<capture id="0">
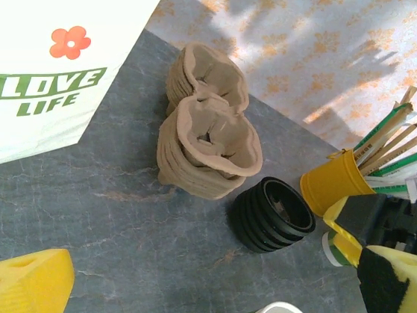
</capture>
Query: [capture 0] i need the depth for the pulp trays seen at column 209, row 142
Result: Estimated at 38.1 centimeters.
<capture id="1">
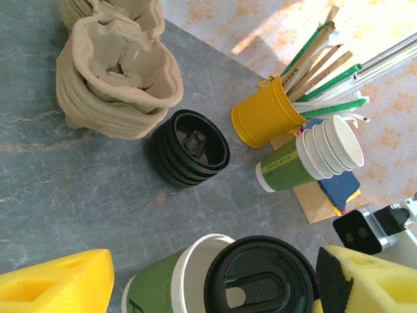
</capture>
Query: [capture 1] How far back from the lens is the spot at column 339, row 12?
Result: It's roughly 62.6 centimeters from the lens.
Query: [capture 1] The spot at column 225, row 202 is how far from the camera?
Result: About 44.2 centimeters from the camera.
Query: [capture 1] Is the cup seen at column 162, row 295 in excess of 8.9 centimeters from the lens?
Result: yes
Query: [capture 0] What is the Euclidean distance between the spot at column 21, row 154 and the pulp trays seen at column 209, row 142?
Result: About 20.8 centimeters, straight-line.
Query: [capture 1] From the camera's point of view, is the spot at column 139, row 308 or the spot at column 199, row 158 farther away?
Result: Farther: the spot at column 199, row 158
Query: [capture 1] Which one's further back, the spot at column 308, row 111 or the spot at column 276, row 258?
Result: The spot at column 308, row 111 is the more distant one.
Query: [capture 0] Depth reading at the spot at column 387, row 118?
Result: Estimated at 45.3 centimeters.
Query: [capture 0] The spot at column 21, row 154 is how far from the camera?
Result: Roughly 27.5 centimeters.
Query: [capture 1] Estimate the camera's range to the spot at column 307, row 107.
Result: Roughly 50.6 centimeters from the viewpoint.
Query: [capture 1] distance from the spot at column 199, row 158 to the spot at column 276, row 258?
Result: Estimated: 17.2 centimeters.
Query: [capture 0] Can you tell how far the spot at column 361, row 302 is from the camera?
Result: That's 50.1 centimeters.
